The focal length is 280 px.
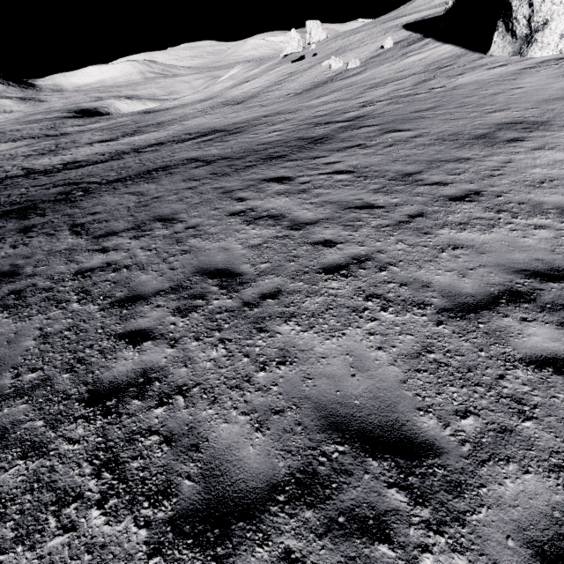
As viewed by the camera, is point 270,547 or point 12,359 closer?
point 270,547

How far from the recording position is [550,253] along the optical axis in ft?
16.4

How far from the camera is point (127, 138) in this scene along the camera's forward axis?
37406mm

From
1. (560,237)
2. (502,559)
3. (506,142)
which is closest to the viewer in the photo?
(502,559)

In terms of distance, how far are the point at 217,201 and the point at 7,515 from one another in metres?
8.24

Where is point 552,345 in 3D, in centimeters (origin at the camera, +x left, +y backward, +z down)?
(-346, -361, 81)

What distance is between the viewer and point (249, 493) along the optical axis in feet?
8.86

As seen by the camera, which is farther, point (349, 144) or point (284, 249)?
point (349, 144)

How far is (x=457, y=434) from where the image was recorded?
115 inches

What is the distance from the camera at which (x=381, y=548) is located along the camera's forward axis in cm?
230

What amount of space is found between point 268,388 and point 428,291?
9.95ft

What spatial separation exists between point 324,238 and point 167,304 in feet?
11.8

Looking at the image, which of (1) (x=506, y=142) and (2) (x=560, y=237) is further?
(1) (x=506, y=142)

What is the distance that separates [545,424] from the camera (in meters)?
2.90

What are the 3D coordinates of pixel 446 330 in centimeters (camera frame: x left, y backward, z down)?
(-232, -398, 68)

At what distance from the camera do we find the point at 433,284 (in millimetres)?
4750

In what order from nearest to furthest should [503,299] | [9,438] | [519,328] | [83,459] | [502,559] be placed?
[502,559] < [83,459] < [9,438] < [519,328] < [503,299]

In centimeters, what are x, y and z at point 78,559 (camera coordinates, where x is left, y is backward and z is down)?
(176, -244, 240)

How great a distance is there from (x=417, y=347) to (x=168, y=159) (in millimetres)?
19200

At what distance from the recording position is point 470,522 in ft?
7.76

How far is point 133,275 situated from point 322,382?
484 centimetres

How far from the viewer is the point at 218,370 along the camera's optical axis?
12.7 ft

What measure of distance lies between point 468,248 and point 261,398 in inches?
188
